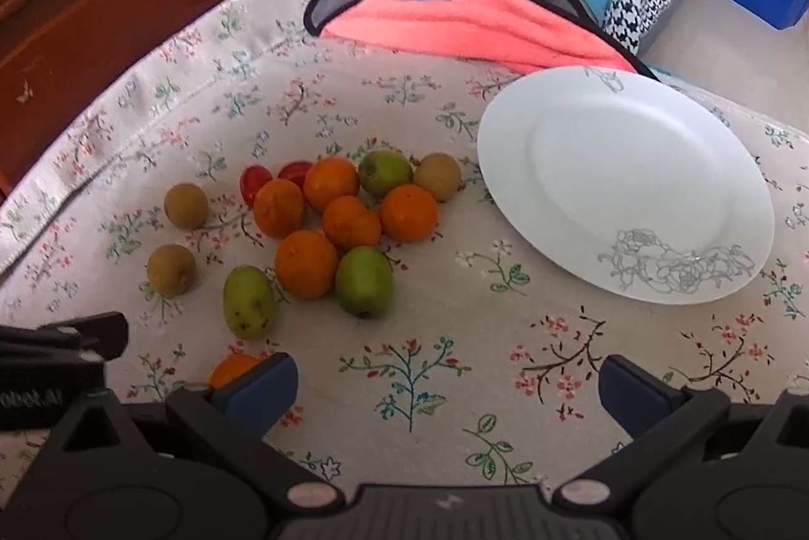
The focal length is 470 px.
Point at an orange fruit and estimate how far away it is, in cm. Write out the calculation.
Position in the image: (306, 261)
Opposite edges: (298, 297), (312, 231)
Apparent size = √((312 − 298)² + (297 − 231)²) = 67 px
Physical size ≈ 3.2 cm
Depth = focal length × physical size / apparent size = 470 × 3.2 / 67 = 22.4 cm
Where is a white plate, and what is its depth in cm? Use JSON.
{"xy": [608, 168], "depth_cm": 28.3}
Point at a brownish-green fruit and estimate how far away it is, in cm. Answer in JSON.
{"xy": [171, 272], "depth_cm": 21.4}
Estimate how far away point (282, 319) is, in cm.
22.0
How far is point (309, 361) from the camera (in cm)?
20.8
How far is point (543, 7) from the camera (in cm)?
34.3
